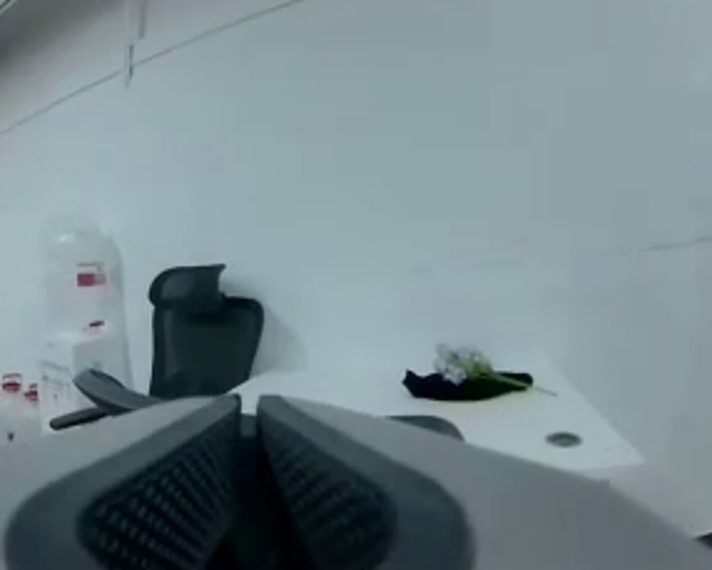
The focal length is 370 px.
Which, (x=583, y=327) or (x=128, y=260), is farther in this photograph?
(x=128, y=260)

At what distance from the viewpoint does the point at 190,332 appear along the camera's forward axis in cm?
131.5

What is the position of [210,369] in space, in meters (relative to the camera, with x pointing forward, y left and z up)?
(1.273, 0.501, -0.316)

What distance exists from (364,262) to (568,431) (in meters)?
0.75

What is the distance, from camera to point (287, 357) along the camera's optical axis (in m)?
1.34

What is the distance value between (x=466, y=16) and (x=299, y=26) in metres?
0.64

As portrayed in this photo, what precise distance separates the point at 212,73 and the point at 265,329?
1.10 m

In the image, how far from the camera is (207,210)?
1.38m

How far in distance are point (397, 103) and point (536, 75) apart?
1.564 feet

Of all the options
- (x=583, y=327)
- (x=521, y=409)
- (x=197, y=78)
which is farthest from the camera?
(x=197, y=78)

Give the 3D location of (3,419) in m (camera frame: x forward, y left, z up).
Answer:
(1.408, 1.745, -0.820)

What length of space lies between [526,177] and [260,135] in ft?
3.10

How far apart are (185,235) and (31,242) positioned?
1201 millimetres

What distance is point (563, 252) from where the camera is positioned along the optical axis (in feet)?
3.74

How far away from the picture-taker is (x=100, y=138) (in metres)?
1.49

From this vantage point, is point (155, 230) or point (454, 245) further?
point (155, 230)

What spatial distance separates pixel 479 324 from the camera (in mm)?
1206

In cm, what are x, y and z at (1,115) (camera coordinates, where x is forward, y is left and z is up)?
(170.8, 250.1, 113.4)

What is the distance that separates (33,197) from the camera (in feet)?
5.34

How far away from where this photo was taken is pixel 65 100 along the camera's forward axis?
154.6cm

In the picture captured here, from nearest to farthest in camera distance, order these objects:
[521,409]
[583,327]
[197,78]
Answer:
[521,409], [583,327], [197,78]

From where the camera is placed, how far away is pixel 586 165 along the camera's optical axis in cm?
110.3

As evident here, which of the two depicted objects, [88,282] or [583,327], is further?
[88,282]
